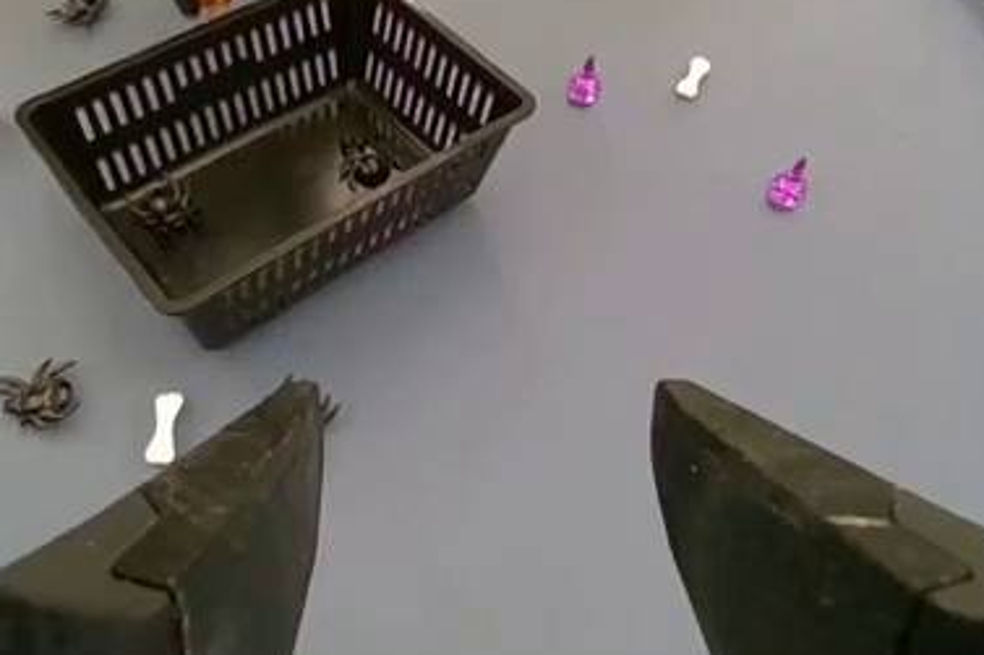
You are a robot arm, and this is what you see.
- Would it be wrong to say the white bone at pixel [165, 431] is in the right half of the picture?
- Yes.
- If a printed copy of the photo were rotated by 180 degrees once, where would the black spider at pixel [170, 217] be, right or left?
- Right.
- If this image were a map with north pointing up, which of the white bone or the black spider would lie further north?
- The black spider.
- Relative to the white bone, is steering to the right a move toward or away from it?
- Away from.
